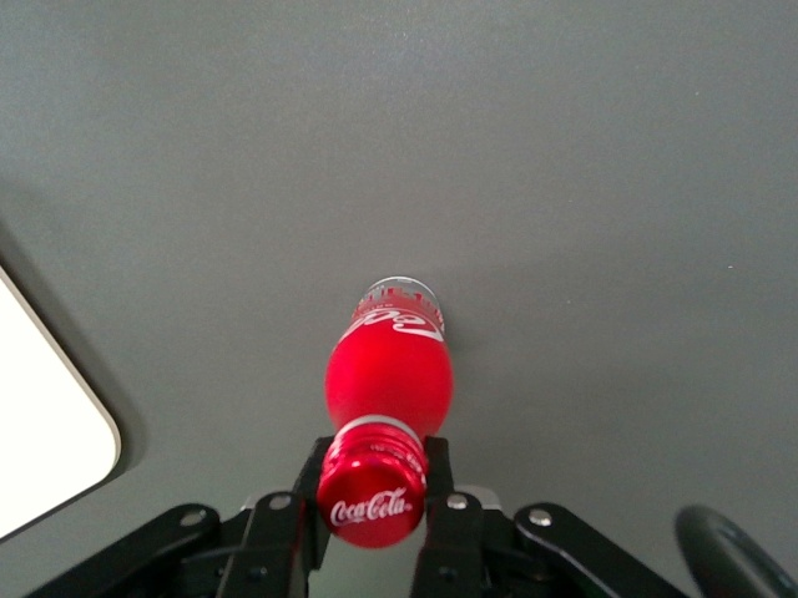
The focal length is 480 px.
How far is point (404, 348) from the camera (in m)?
0.178
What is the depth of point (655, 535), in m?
0.316
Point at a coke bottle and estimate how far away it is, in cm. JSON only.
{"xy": [389, 370], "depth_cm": 16.7}
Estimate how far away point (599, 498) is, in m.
0.314
